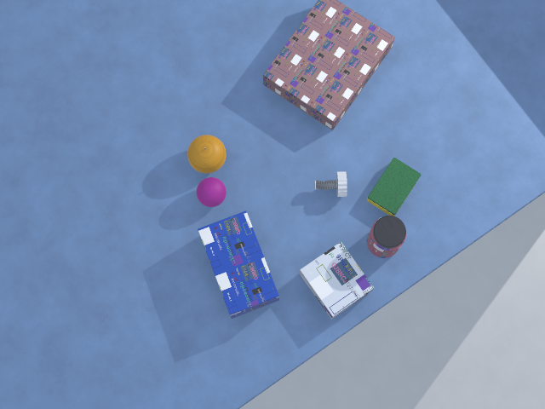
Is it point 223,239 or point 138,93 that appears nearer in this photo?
point 223,239

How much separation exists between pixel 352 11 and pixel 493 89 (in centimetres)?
31.8

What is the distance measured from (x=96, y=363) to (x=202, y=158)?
1.392 feet

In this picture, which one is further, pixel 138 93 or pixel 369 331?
pixel 369 331

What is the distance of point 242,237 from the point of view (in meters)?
1.681

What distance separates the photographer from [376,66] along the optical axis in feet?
5.887

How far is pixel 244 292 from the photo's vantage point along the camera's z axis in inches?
65.31

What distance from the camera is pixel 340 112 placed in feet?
5.719

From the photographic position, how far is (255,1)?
6.083 ft

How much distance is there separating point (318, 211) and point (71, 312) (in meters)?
0.501

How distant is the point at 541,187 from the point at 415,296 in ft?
2.174

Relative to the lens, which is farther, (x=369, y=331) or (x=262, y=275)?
(x=369, y=331)

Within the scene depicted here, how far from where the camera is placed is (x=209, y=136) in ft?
5.685

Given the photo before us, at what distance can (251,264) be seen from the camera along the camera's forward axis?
167.0cm

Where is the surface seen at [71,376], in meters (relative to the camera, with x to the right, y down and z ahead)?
(-0.368, 0.315, 1.692)

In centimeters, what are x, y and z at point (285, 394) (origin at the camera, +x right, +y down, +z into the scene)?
(3.3, 47.5, 230.1)

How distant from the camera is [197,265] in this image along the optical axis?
5.696 feet
